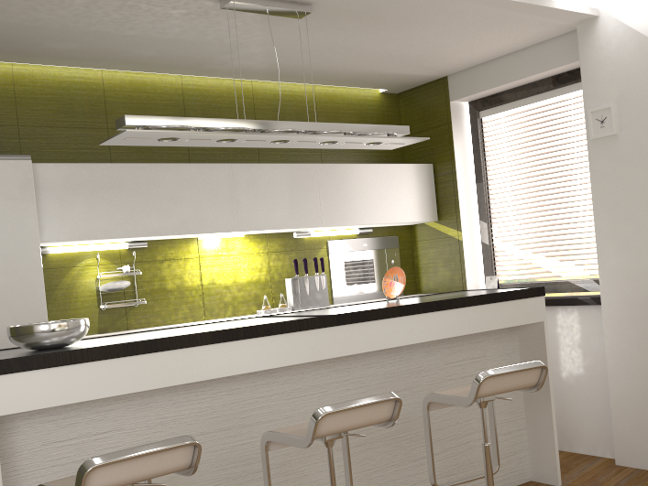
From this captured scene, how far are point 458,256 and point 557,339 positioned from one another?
104 centimetres

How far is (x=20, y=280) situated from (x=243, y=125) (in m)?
1.46

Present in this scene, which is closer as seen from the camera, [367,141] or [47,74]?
[367,141]

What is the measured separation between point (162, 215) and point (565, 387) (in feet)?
9.13

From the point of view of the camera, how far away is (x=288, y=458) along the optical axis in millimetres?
3738

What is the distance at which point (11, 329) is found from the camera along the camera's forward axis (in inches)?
126

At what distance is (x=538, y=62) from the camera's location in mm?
5262

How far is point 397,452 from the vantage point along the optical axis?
4099 millimetres

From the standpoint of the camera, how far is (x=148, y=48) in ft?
15.2

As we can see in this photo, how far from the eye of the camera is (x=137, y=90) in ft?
17.1

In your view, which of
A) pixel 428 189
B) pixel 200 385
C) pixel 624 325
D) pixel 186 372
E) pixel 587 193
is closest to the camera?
pixel 186 372

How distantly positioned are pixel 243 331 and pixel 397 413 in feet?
2.51

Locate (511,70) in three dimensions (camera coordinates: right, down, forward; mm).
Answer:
(1260, -1153, 5454)

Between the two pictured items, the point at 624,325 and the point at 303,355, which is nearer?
the point at 303,355

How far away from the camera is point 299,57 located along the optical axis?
5094 millimetres

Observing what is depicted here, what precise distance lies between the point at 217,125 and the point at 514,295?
183 centimetres

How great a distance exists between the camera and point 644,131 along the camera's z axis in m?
4.52

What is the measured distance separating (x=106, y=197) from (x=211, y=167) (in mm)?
690

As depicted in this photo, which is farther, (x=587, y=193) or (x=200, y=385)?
(x=587, y=193)

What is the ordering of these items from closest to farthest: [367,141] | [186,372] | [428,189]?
1. [186,372]
2. [367,141]
3. [428,189]

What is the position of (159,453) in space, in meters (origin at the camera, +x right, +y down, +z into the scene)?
(-0.51, 0.66, 2.54)

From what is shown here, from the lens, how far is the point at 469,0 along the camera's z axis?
426cm

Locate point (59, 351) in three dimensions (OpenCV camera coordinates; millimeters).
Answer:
(-1001, 411, 3112)
